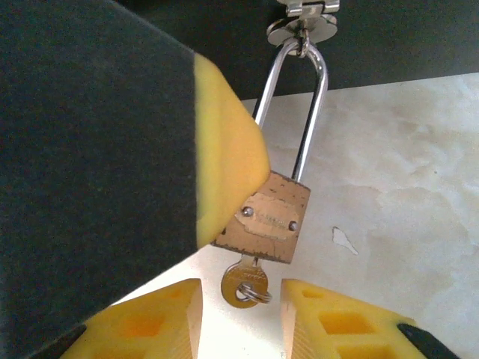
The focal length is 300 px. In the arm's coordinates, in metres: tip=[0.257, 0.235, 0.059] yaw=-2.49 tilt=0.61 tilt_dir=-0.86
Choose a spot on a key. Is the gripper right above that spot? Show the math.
Key: pixel (245, 286)
Where the gripper would land: (241, 293)
Gap right in the image ≈ 0.002 m
Gap up in the image ≈ 0.002 m
Image right, in the arm's axes = (cos(yaw), sin(yaw)) = (cos(-2.49), sin(-2.49)) = (-0.795, -0.606)
Image up, in the arm's axes = (-sin(yaw), cos(yaw)) = (0.606, -0.795)
Move = gap right × image right + gap up × image up = 0.002 × (-0.795, -0.606) + 0.002 × (0.606, -0.795) = (0.000, -0.003) m
New position = tip + move = (0.257, 0.235) + (0.000, -0.003) = (0.257, 0.232) m
Distance to move = √(0.000² + (-0.003)²) = 0.003 m
Lined up (within 0.02 m)? 0.003 < 0.02, so yes
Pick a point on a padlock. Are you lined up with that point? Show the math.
Padlock: pixel (267, 218)
Where the gripper would land: (241, 293)
Gap right in the image ≈ 0.008 m
Gap up in the image ≈ 0.023 m
Image right, in the arm's axes = (cos(yaw), sin(yaw)) = (cos(-2.49), sin(-2.49)) = (-0.795, -0.606)
Image up, in the arm's axes = (-sin(yaw), cos(yaw)) = (0.606, -0.795)
Move = gap right × image right + gap up × image up = 0.008 × (-0.795, -0.606) + 0.023 × (0.606, -0.795) = (0.008, -0.023) m
New position = tip + move = (0.257, 0.235) + (0.008, -0.023) = (0.265, 0.212) m
Distance to move = √(0.008² + (-0.023)²) = 0.024 m
Lined up (within 0.02 m)? 0.024 ≥ 0.02, so no
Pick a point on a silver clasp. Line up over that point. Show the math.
Silver clasp: pixel (303, 28)
Where the gripper would land: (241, 293)
Gap right in the image ≈ 0.021 m
Gap up in the image ≈ 0.084 m
Image right, in the arm's axes = (cos(yaw), sin(yaw)) = (cos(-2.49), sin(-2.49)) = (-0.795, -0.606)
Image up, in the arm's axes = (-sin(yaw), cos(yaw)) = (0.606, -0.795)
Move = gap right × image right + gap up × image up = 0.021 × (-0.795, -0.606) + 0.084 × (0.606, -0.795) = (0.034, -0.080) m
New position = tip + move = (0.257, 0.235) + (0.034, -0.080) = (0.291, 0.155) m
Distance to move = √(0.034² + (-0.080)²) = 0.087 m
Lined up before the move (within 0.02 m)? 0.087 ≥ 0.02, so no
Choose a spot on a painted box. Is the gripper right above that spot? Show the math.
Painted box: pixel (404, 38)
Where the gripper would land: (241, 293)
Gap right in the image ≈ 0.068 m
Gap up in the image ≈ 0.097 m
Image right, in the arm's axes = (cos(yaw), sin(yaw)) = (cos(-2.49), sin(-2.49)) = (-0.795, -0.606)
Image up, in the arm's axes = (-sin(yaw), cos(yaw)) = (0.606, -0.795)
Move = gap right × image right + gap up × image up = 0.068 × (-0.795, -0.606) + 0.097 × (0.606, -0.795) = (0.005, -0.118) m
New position = tip + move = (0.257, 0.235) + (0.005, -0.118) = (0.262, 0.117) m
Distance to move = √(0.005² + (-0.118)²) = 0.118 m
Lined up (within 0.02 m)? 0.118 ≥ 0.02, so no
